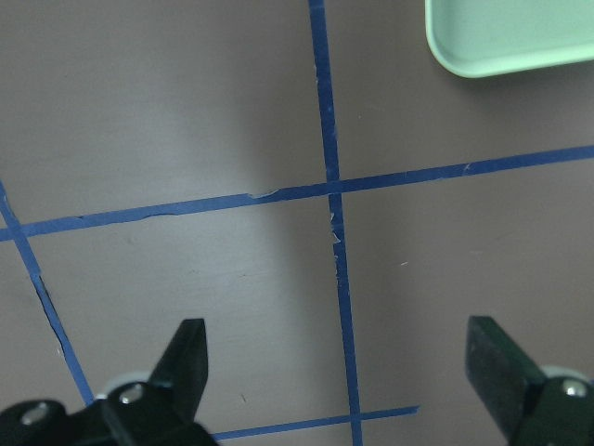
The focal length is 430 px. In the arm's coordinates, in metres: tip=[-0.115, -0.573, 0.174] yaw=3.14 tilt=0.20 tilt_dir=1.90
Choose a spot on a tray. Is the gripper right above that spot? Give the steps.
Tray: pixel (477, 37)
Spot straight below the gripper: (308, 182)
Error right in the picture: about 0.114 m
Error up in the picture: about 0.096 m
Picture right, in the arm's axes = (cos(yaw), sin(yaw)) = (cos(3.14), sin(3.14)) = (-1.000, 0.002)
Picture up, in the arm's axes = (-sin(yaw), cos(yaw)) = (-0.002, -1.000)
Move = error right * picture right + error up * picture up = 0.114 * (-1.000, 0.002) + 0.096 * (-0.002, -1.000) = (-0.114, -0.096) m
Goal = tip + move = (-0.115, -0.573) + (-0.114, -0.096) = (-0.229, -0.669) m
Distance to move = sqrt((-0.114)^2 + (-0.096)^2) = 0.149 m
Lined up (within 0.02 m)? 0.149 >= 0.02, so no
